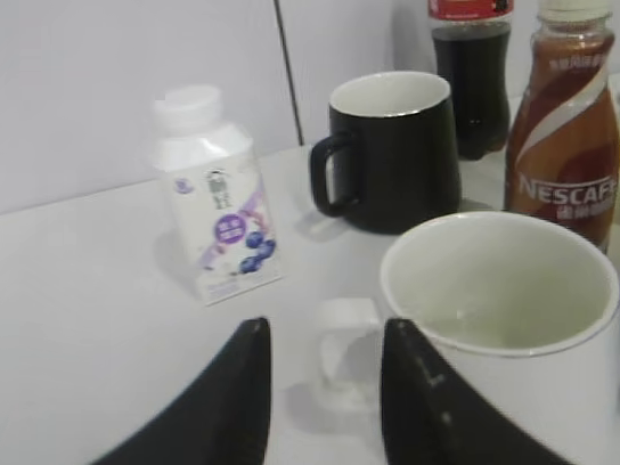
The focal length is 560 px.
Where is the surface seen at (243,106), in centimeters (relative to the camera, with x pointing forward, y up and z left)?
(49.7, 11.3, 6.0)

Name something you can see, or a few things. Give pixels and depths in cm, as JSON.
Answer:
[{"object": "white cup", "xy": [515, 308], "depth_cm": 24.2}]

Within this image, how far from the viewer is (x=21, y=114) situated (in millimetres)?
455

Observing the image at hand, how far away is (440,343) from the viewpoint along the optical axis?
0.18m

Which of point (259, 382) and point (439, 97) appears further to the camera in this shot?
point (439, 97)

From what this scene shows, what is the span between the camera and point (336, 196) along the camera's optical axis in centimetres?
37.8

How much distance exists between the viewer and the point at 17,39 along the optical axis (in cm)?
42.8

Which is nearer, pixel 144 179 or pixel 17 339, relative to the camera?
pixel 17 339

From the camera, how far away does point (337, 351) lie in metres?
0.30

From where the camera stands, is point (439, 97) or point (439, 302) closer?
point (439, 302)

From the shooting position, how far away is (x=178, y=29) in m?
0.45

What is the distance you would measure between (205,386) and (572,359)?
129 millimetres

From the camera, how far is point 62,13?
427 millimetres

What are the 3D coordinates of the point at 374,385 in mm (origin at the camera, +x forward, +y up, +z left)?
(246, -66, -28)

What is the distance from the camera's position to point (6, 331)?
0.35 metres

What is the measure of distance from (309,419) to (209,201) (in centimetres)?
12.7

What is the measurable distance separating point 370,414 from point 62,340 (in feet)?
0.63

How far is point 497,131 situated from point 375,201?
14.3cm
